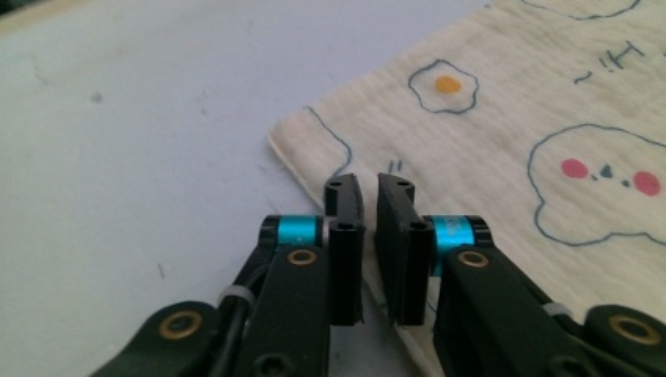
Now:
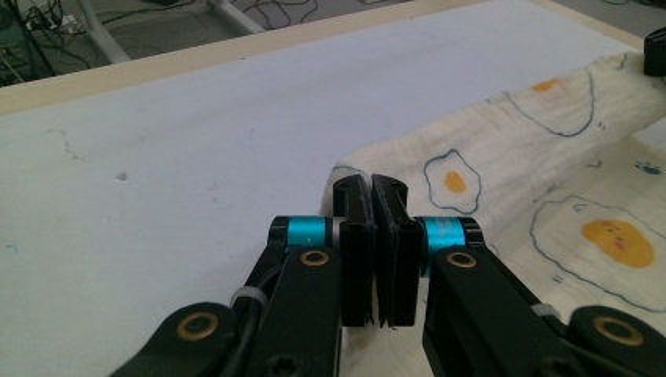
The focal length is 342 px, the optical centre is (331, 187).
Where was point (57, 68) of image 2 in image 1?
hidden
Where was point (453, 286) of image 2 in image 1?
on the gripper
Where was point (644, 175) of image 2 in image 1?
out of view
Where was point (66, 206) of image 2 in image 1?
[35, 139]
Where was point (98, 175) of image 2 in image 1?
[70, 99]
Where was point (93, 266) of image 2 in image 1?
[62, 205]
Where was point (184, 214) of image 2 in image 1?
[167, 133]
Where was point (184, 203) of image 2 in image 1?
[167, 120]
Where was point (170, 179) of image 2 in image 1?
[151, 94]
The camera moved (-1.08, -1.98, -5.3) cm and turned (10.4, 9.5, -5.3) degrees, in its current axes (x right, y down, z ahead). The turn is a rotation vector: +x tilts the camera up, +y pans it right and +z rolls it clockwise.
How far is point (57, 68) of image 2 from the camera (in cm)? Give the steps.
Match in image 1: hidden, so can't triangulate
Estimated depth ≈ 131.7 cm
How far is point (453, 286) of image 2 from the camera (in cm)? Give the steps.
Match in image 1: it moves with the camera, so can't triangulate
Estimated depth ≈ 6.3 cm
